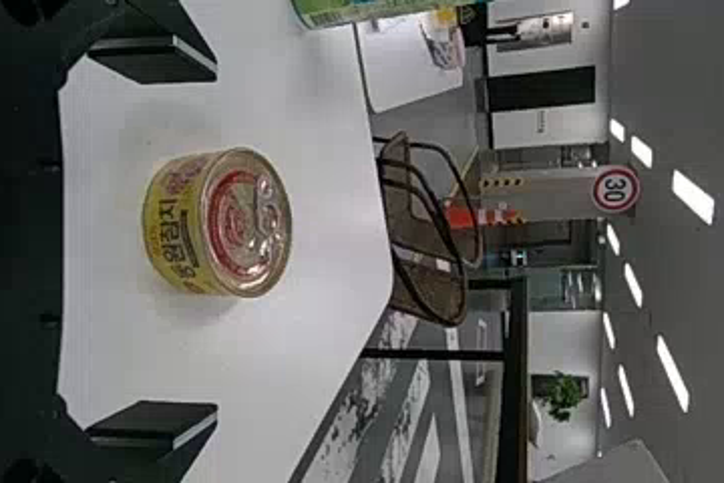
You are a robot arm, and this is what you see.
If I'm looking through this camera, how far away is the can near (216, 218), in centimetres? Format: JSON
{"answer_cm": 20.0}
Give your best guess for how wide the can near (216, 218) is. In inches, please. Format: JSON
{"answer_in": 3.0}
